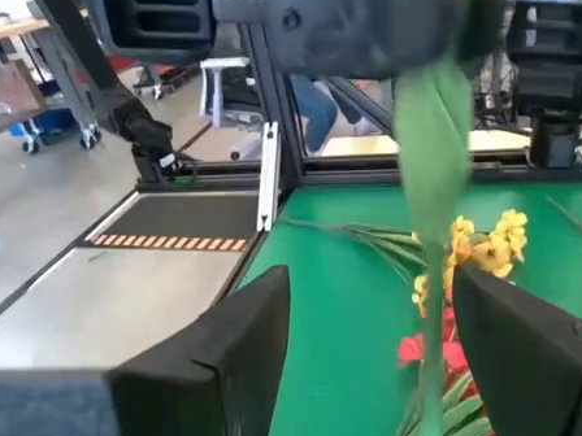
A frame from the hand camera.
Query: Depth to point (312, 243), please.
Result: The camera is 517 mm from point (312, 243).
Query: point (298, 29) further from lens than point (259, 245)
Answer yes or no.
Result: No.
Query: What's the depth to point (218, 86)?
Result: Roughly 2027 mm.
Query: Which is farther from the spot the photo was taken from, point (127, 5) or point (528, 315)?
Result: That would be point (127, 5).
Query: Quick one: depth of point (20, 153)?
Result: That's 4028 mm.
